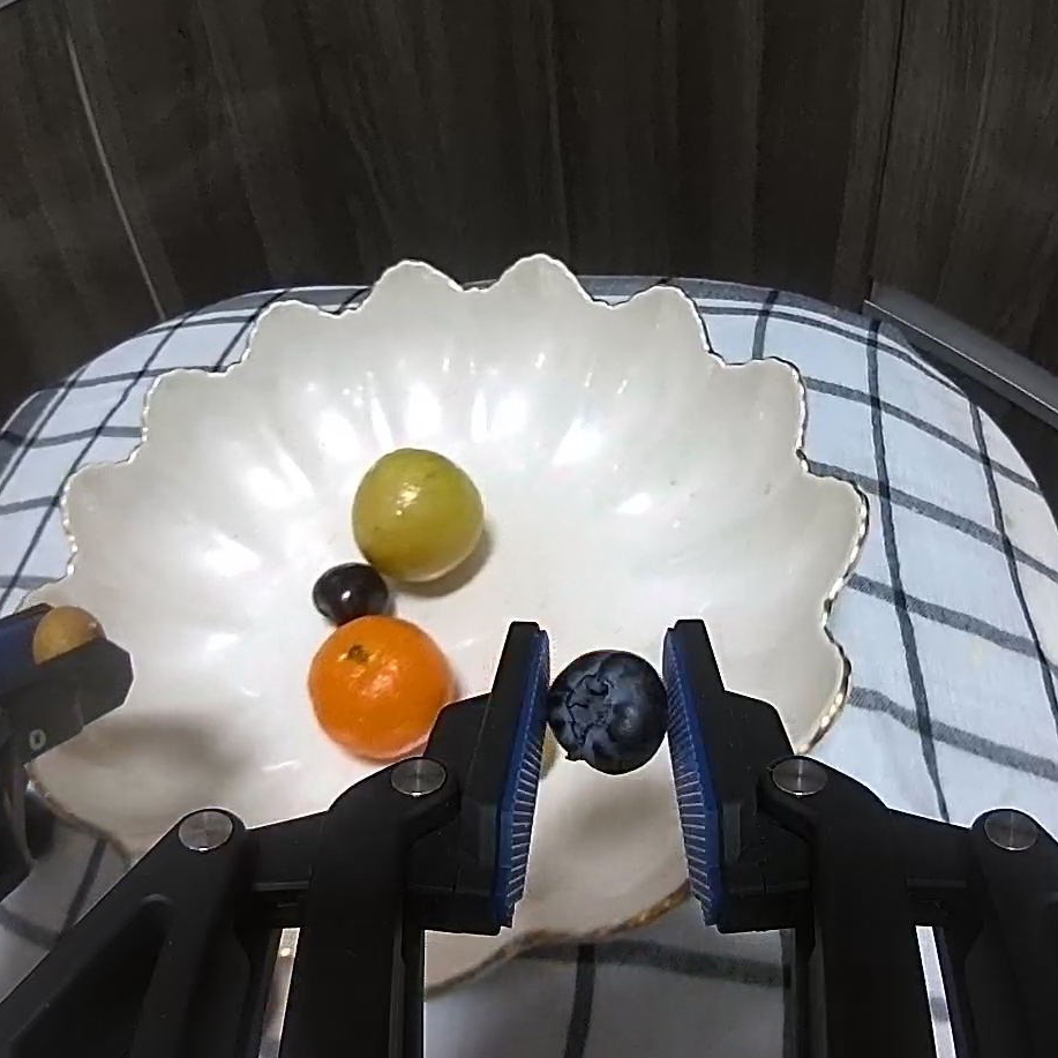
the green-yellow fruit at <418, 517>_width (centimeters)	5
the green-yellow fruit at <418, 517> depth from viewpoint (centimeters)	23
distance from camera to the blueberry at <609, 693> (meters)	0.12
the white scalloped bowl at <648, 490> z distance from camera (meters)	0.28
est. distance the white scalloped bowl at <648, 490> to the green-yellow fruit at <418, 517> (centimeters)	9
